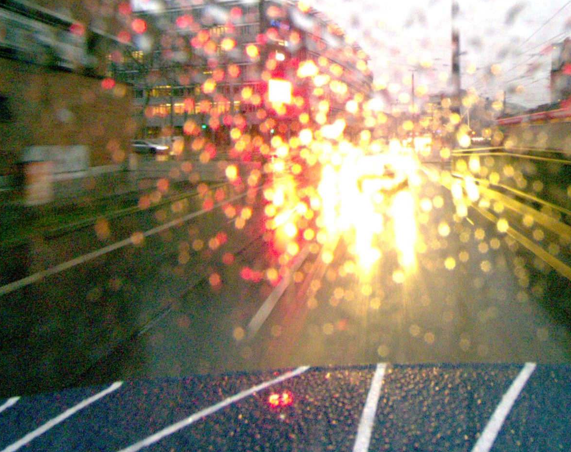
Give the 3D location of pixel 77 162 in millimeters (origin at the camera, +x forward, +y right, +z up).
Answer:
(19969, -8075, 2731)

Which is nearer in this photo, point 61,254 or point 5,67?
point 61,254

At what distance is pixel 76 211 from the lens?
12.6 m

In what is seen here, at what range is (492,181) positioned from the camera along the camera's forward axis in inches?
370

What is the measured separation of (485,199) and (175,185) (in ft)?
40.5

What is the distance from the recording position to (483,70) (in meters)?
23.7

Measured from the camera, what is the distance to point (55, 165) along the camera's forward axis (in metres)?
18.8

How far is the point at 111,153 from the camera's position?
23.0 m

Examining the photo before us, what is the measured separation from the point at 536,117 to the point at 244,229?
2342 centimetres

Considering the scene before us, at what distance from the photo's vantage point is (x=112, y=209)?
12882 mm

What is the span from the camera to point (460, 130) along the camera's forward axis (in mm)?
14763

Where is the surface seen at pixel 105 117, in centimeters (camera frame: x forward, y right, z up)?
(2225, -802, 516)

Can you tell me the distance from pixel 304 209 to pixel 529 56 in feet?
52.6

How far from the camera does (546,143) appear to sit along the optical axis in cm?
615

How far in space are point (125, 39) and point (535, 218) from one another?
2240 centimetres

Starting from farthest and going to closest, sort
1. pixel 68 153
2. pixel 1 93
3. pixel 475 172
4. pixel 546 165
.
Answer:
pixel 68 153 > pixel 1 93 > pixel 475 172 > pixel 546 165

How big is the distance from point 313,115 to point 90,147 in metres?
59.8

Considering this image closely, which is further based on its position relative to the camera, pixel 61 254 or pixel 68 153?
pixel 68 153

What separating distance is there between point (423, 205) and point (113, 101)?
17.7m

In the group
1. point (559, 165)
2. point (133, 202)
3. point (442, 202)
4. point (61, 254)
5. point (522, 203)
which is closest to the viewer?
point (559, 165)

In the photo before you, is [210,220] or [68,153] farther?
[68,153]

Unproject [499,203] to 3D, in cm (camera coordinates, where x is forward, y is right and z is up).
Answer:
(850, 444, 39)

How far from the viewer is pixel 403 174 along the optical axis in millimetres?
15493
